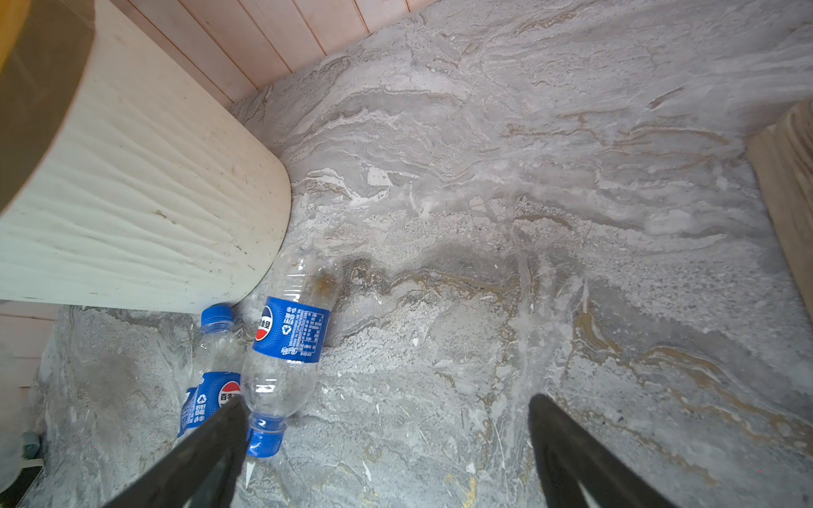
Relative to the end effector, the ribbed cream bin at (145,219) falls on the left.
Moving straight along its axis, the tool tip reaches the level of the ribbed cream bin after 141 mm.
